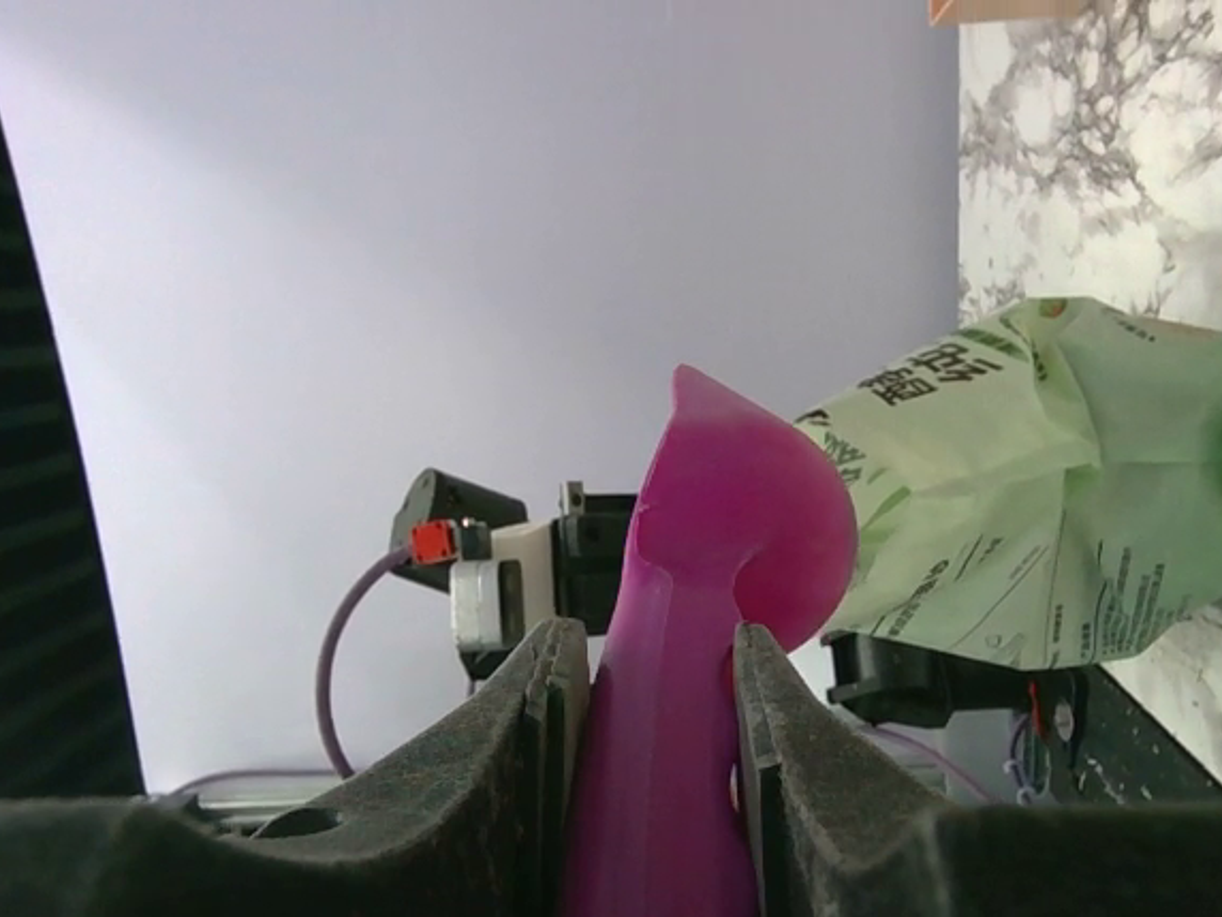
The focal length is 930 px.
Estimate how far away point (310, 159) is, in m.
0.902
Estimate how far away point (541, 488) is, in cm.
97.2
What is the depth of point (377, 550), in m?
0.996
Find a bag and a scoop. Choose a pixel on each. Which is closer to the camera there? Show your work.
Bag: pixel (1094, 454), depth ≈ 34.1 cm
Scoop: pixel (744, 514), depth ≈ 18.1 cm
Depths: 18.1 < 34.1
Closer to the camera: scoop
